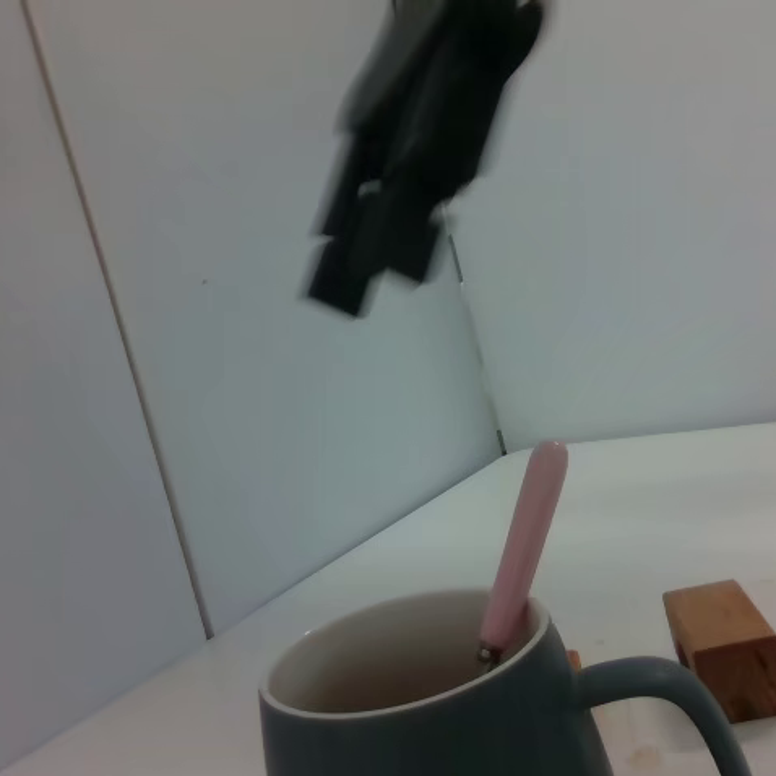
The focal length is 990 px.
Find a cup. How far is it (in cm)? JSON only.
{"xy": [442, 716], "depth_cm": 20.8}
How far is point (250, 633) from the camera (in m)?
0.565
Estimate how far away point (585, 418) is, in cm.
79.6
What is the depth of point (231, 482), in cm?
60.2
